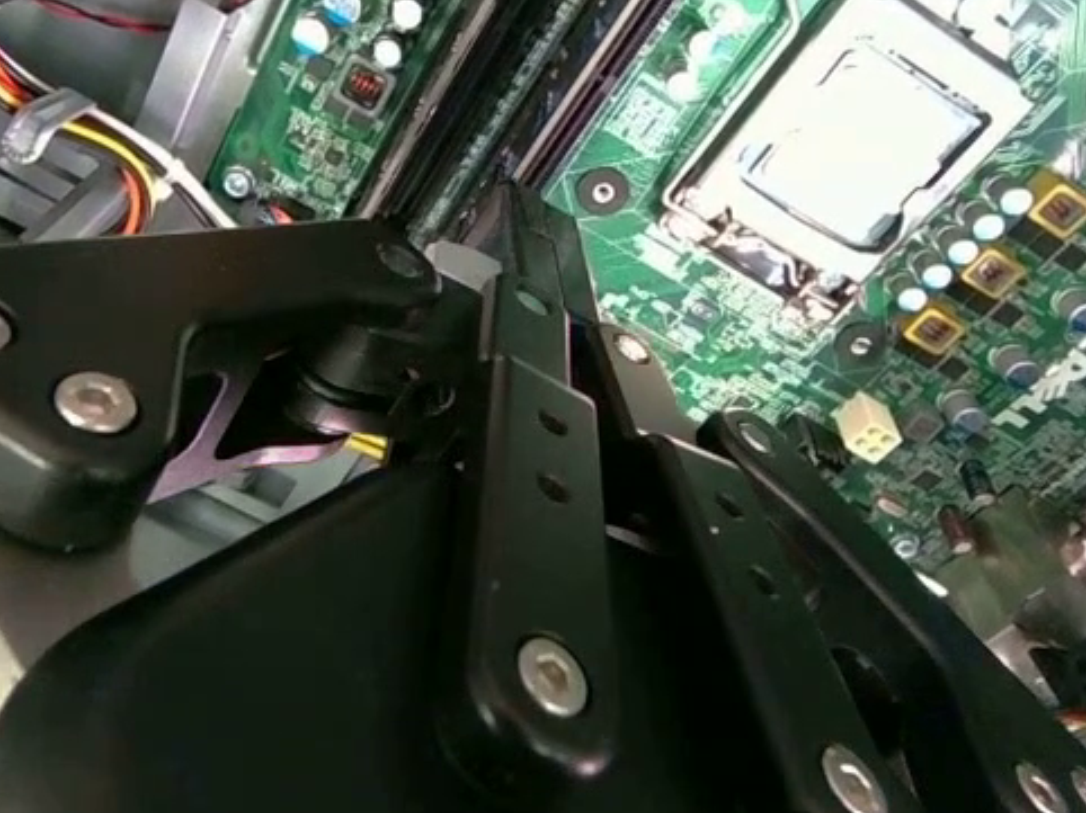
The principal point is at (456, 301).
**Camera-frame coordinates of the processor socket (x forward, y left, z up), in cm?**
[18.1, -8.6, 3.9]

